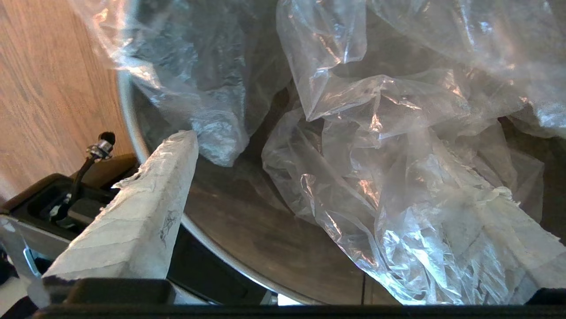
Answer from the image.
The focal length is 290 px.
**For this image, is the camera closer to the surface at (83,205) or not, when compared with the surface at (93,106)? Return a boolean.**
true

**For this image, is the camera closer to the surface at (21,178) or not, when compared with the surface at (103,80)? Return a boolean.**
false

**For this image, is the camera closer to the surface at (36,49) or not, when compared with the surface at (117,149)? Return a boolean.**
true

